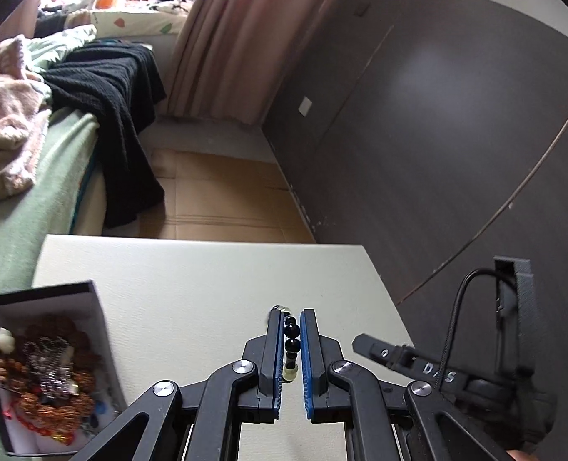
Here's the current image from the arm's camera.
Give the depth of the pink curtain at (237, 35) relative to the camera. No need to be exact. Answer: The camera is 107cm from the pink curtain at (237, 35).
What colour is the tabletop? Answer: White
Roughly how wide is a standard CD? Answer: About 12 centimetres
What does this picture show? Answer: A black gripper holds a string of dark and pale beads above a white tabletop, with a box of beaded items to the left and a bed, curtain and dark wall behind.
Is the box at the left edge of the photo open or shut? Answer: Open
Does the gap between the lens and the dark panelled wall at (454, 128) exceed 30cm? Return a boolean. Answer: true
